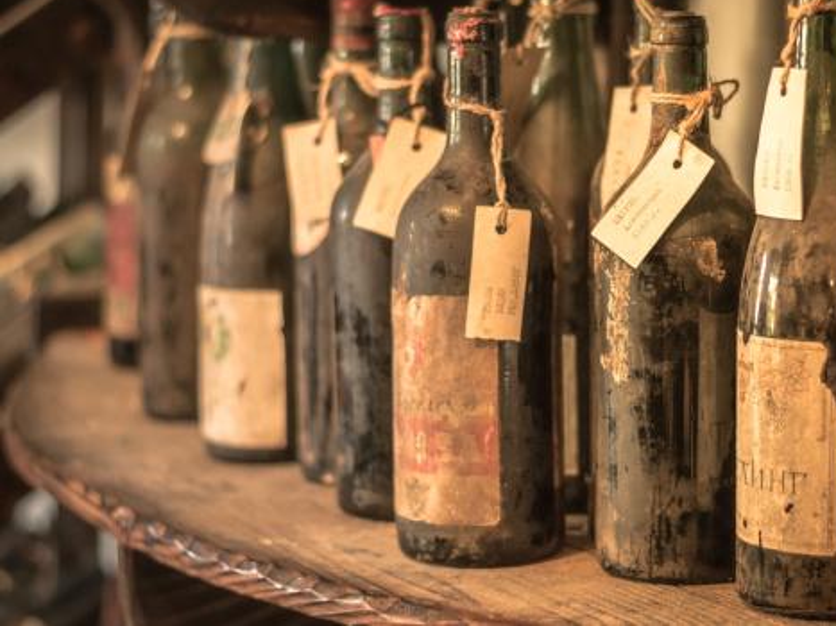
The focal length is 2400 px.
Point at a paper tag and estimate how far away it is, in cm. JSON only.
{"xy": [781, 149], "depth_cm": 110.5}
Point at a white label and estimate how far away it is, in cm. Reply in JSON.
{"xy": [242, 367], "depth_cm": 144.8}
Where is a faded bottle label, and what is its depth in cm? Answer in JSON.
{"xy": [444, 415], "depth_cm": 119.1}
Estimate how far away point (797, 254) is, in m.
1.096
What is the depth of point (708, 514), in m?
1.160
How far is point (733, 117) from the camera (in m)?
1.398
